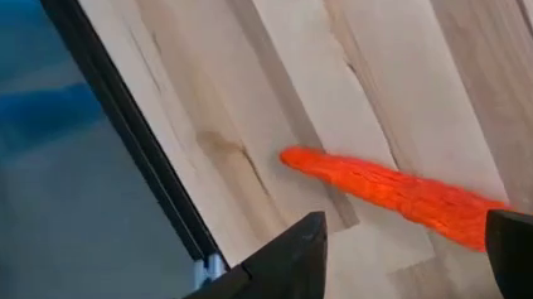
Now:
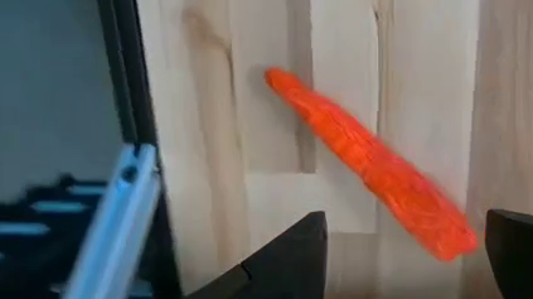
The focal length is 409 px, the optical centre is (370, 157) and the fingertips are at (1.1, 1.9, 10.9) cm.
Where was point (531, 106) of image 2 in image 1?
[525, 81]
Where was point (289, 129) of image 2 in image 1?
[321, 195]
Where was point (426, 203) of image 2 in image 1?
[467, 212]
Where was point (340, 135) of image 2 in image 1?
[364, 183]
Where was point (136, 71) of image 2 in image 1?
[180, 197]
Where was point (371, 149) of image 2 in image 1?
[396, 184]
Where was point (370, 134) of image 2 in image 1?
[391, 170]
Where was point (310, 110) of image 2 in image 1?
[329, 172]
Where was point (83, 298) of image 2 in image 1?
out of view
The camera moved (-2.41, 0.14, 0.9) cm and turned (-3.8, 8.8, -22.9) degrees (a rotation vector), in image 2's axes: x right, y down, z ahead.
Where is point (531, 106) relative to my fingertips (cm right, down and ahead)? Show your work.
Match in image 1: (525, 81)
Lens distortion: small
Corrected for the turn = (525, 81) rotated by (3.8, -8.8, 22.9) degrees = (481, 110)
Shift in x = 481 - 531 = -50 px
Pixels from centre = 481 - 370 = 111 px
Depth = (focal length × move right - pixels from centre × move ahead) / shift = (409 × (-2.41) - 111 × 0.9) / (-50) = (-985.69 - 99.9) / (-50) = -1085.59 / (-50) = 21.7 cm
Right of the camera = (x - centre x) × depth / focal length = (531 - 370) × 21.7 / 409 = 8.5 cm
Down from the camera = (y - centre y) × depth / focal length = (106 - 157) × 21.7 / 409 = -2.7 cm
From the fingertips = (right, down, depth) - fingertips = (8.5, -2.7, 21.7) - (1.1, 1.9, 10.9) = (7.4, -4.6, 10.8) cm
Between the fingers? no
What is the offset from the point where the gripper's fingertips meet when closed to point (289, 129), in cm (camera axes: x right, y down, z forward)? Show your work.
Match in image 1: (321, 195)
Lens distortion: small
Corrected for the turn = (321, 195) rotated by (3.8, -8.8, 22.9) degrees = (251, 134)
Shift in x = 251 - 289 = -38 px
Pixels from centre = 251 - 370 = -119 px
Depth = (focal length × move right - pixels from centre × move ahead) / shift = (409 × (-2.41) - (-119) × 0.9) / (-38) = (-985.69 - (-107.1)) / (-38) = -878.59 / (-38) = 23.1 cm
Right of the camera = (x - centre x) × depth / focal length = (289 - 370) × 23.1 / 409 = -4.6 cm
Down from the camera = (y - centre y) × depth / focal length = (129 - 157) × 23.1 / 409 = -1.6 cm
From the fingertips = (right, down, depth) - fingertips = (-4.6, -1.6, 23.1) - (1.1, 1.9, 10.9) = (-5.7, -3.5, 12.2) cm
Between the fingers? no
